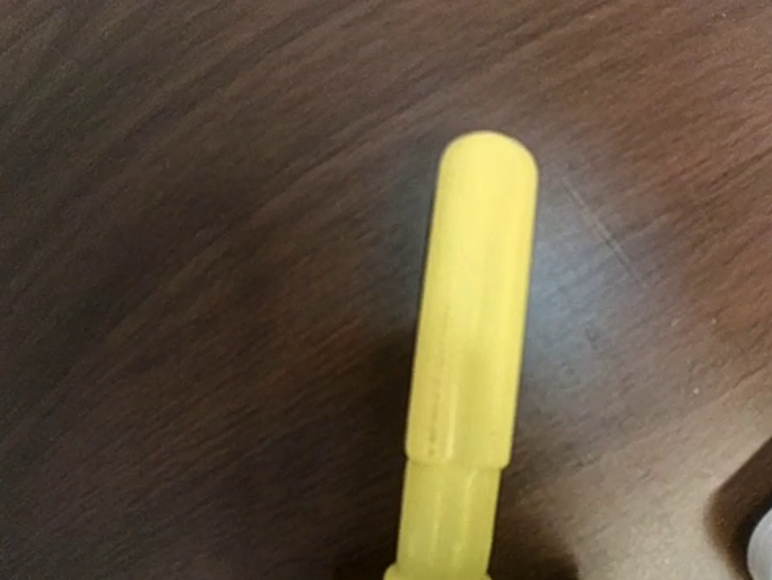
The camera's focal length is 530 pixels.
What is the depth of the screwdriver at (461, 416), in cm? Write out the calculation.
Physical size ≈ 1.7 cm
Opposite edges: (408, 410), (513, 422)
Size in pixels = √((513 − 408)² + (422 − 410)²) = 106 px
Distance from the camera = focal length × physical size ÷ size in pixels = 530 × 1.7 ÷ 106 = 8.5 cm
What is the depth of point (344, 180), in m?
0.099
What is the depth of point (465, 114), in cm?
10.0
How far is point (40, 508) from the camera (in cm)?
9.7
